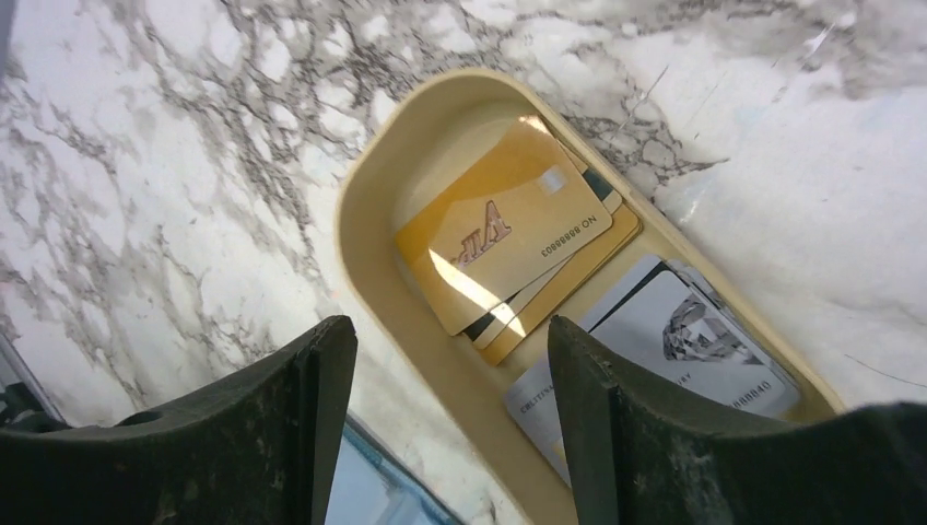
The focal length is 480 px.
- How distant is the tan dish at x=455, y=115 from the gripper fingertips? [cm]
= 8.7
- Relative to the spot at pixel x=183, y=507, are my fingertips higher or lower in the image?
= higher
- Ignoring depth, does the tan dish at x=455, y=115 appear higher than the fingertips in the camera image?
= yes
